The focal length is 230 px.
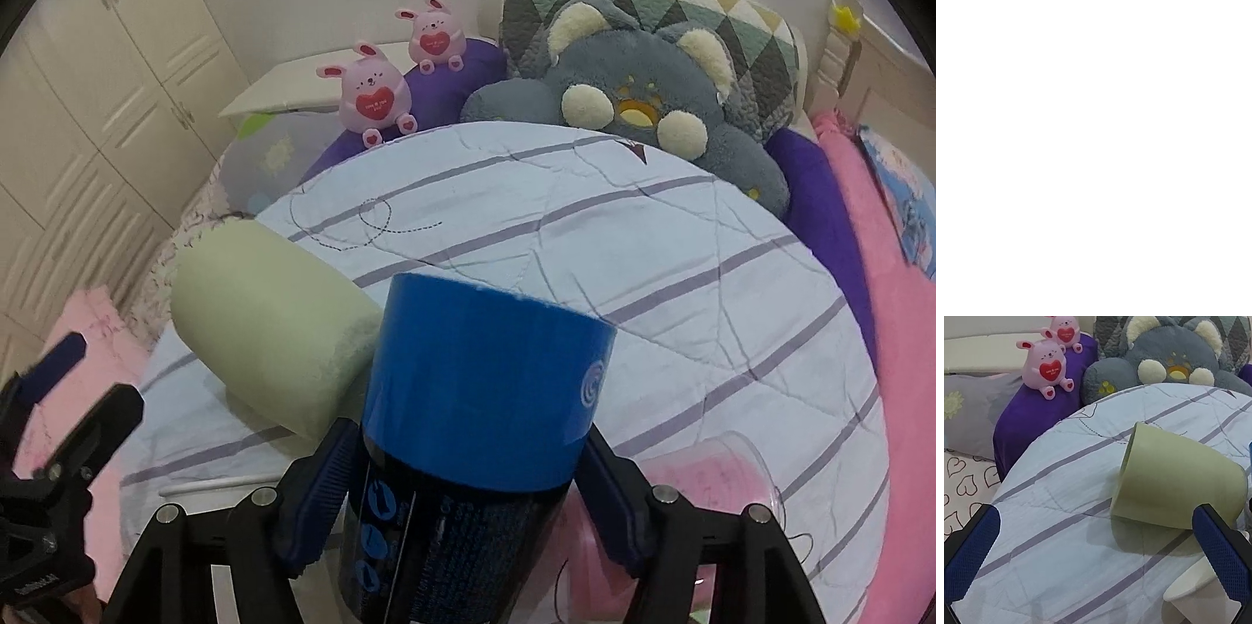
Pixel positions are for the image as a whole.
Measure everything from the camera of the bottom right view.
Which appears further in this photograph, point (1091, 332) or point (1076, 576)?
point (1091, 332)

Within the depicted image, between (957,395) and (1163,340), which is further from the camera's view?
(957,395)

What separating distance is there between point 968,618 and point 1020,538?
8.7 cm

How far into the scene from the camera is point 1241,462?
0.795 ft

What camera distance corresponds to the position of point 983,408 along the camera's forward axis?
71.5cm

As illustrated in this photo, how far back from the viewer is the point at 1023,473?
22.7 centimetres

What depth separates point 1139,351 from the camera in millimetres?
696

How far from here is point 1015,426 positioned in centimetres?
48.2

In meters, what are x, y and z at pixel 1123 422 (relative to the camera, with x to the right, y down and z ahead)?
(0.031, -0.057, 0.274)

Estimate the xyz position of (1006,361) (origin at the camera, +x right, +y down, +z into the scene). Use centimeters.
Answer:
(-39.1, -44.9, 85.0)

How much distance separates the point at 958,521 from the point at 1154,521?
65.9cm

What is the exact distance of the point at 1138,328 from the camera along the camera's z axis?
2.241 feet

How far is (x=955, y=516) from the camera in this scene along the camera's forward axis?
62.4 cm

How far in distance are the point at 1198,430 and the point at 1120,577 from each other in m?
0.198

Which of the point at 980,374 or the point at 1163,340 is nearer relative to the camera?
the point at 1163,340

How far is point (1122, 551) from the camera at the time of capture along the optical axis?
7.16 inches

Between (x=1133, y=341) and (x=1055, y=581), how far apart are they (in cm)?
76.6
